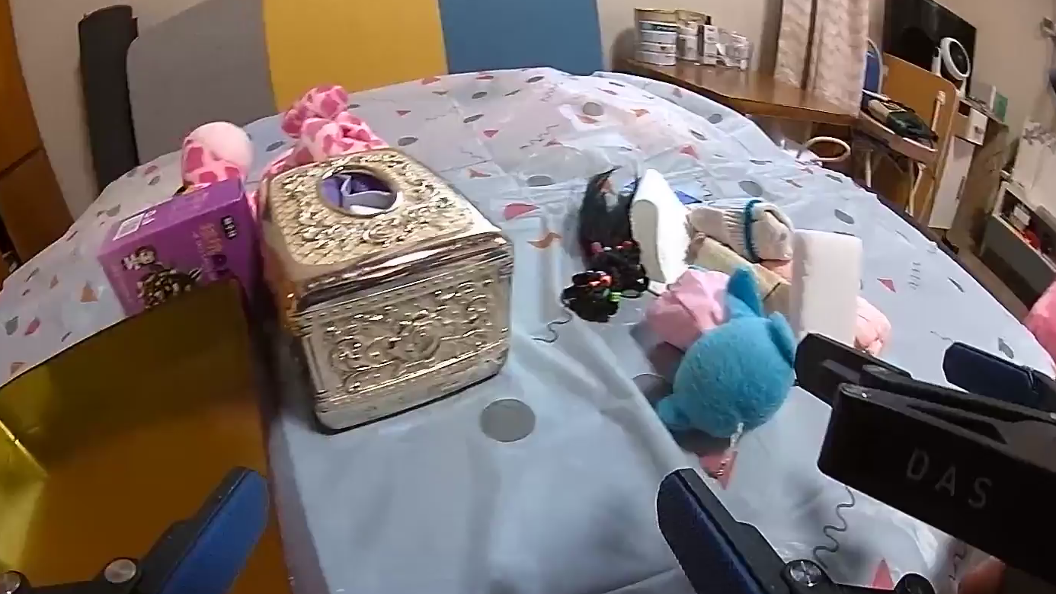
**If we want the white foam block @ (827,263) and the pink spotted plush @ (323,129) less likely to touch, which way should the white foam block @ (827,263) be nudged sideways in the picture, right or left? Answer in JSON.**
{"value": "right"}

**If the frame stays fixed, which way must the picture move to put the white foam block @ (827,263) in the centre, left or right? Answer in JSON.**
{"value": "left"}

